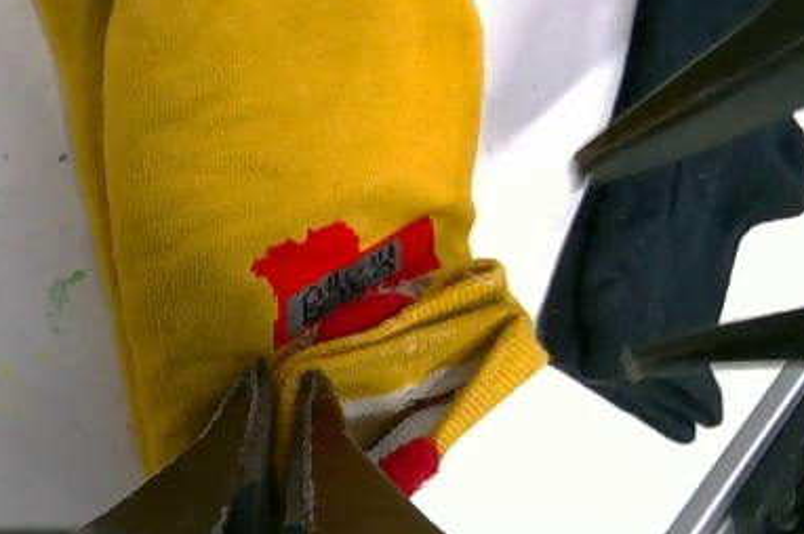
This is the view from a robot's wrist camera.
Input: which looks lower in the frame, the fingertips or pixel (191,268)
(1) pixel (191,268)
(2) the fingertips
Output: 2
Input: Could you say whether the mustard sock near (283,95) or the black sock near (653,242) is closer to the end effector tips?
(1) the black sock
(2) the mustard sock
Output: 2
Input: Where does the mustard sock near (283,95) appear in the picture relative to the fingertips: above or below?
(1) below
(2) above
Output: 2
